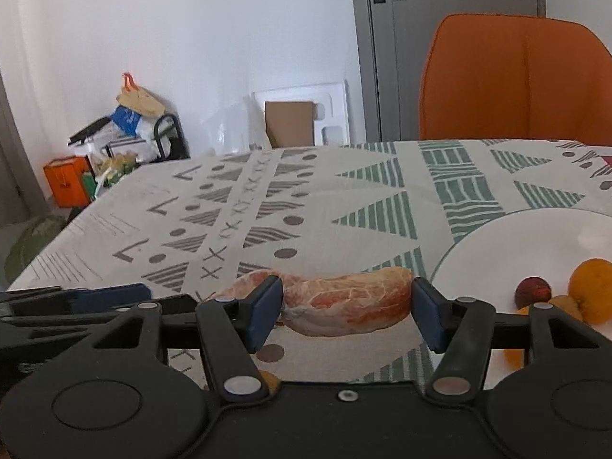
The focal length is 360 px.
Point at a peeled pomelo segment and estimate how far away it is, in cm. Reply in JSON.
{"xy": [347, 300], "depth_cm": 12.0}
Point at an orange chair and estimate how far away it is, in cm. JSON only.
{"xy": [529, 78], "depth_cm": 63.3}
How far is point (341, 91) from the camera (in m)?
1.594
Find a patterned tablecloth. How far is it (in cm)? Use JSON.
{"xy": [338, 178], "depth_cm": 39.2}
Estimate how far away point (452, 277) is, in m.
0.206
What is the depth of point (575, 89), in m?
0.599
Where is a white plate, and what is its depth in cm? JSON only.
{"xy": [504, 245], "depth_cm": 23.1}
